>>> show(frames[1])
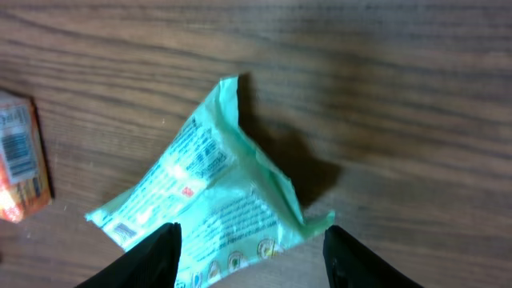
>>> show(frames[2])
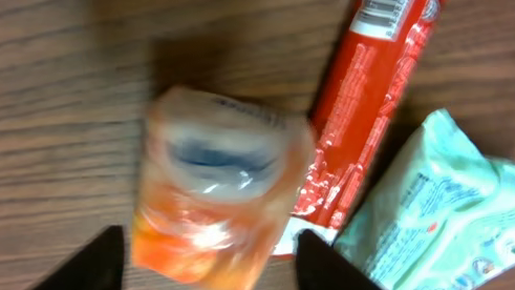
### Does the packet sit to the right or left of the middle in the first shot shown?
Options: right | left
left

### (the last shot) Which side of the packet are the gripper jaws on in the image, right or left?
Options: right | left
left

